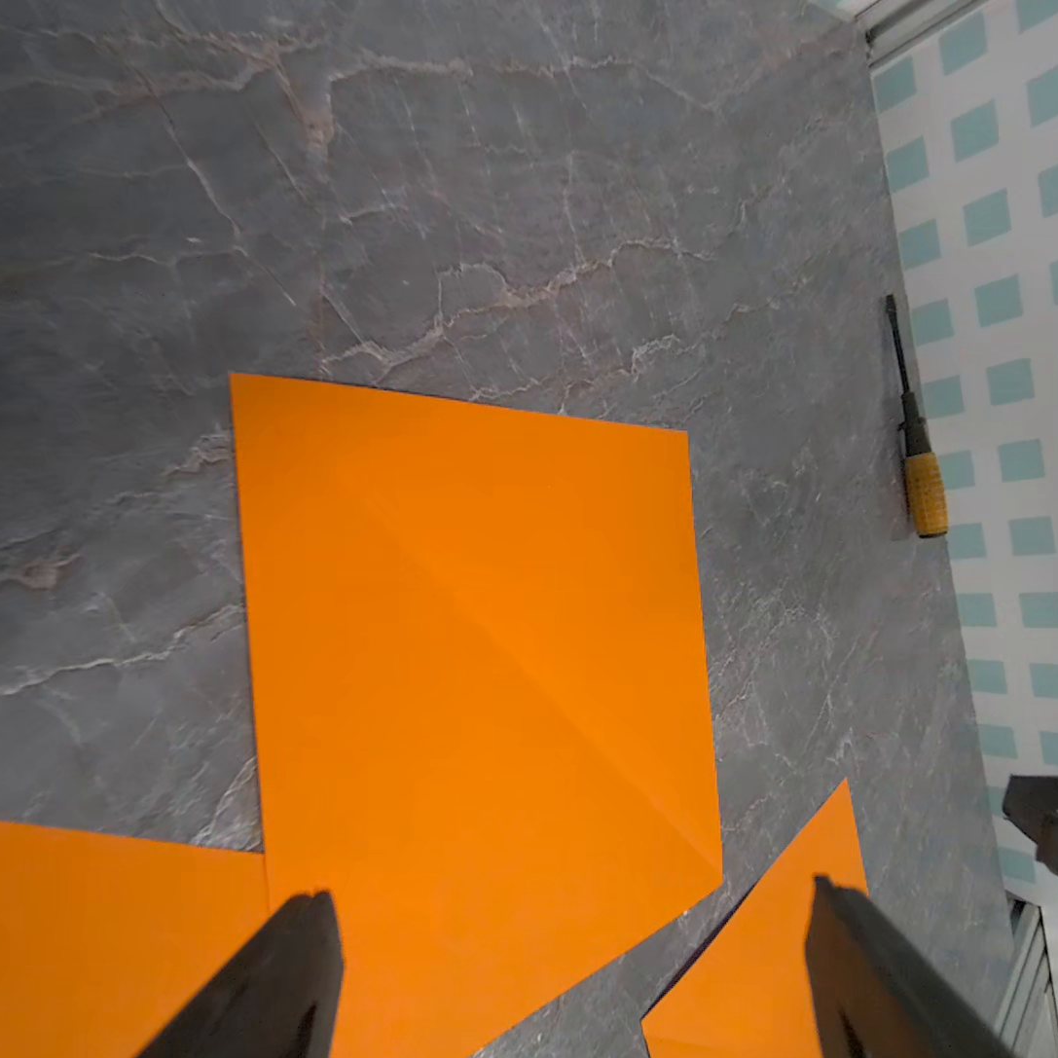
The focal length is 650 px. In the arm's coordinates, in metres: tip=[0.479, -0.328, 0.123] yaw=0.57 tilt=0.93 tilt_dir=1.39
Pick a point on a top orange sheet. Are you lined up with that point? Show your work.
Top orange sheet: at (480, 691)
Where the gripper would land, going straight down: (296, 822)
Error right in the picture ≈ 0.057 m
Error up in the picture ≈ 0.030 m
Picture right, in the arm's axes = (cos(yaw), sin(yaw)) = (cos(0.57), sin(0.57)) = (0.842, 0.540)
Picture up, in the arm's axes = (-sin(yaw), cos(yaw)) = (-0.540, 0.842)
Move = error right × picture right + error up × picture up = 0.057 × (0.842, 0.540) + 0.030 × (-0.540, 0.842) = (0.032, 0.056) m
New position = tip + move = (0.479, -0.328) + (0.032, 0.056) = (0.511, -0.272) m
Distance to move = √(0.032² + 0.056²) = 0.064 m
Lined up (within 0.02 m)? 0.064 ≥ 0.02, so no
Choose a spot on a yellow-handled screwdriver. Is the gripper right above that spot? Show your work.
Yellow-handled screwdriver: at (928, 508)
Where the gripper would land, going straight down: (296, 822)
Error right in the picture ≈ 0.416 m
Error up in the picture ≈ 0.142 m
Picture right, in the arm's axes = (cos(yaw), sin(yaw)) = (cos(0.57), sin(0.57)) = (0.842, 0.540)
Picture up, in the arm's axes = (-sin(yaw), cos(yaw)) = (-0.540, 0.842)
Move = error right × picture right + error up × picture up = 0.416 × (0.842, 0.540) + 0.142 × (-0.540, 0.842) = (0.274, 0.344) m
New position = tip + move = (0.479, -0.328) + (0.274, 0.344) = (0.753, 0.016) m
Distance to move = √(0.274² + 0.344²) = 0.440 m
Lined up (within 0.02 m)? 0.440 ≥ 0.02, so no
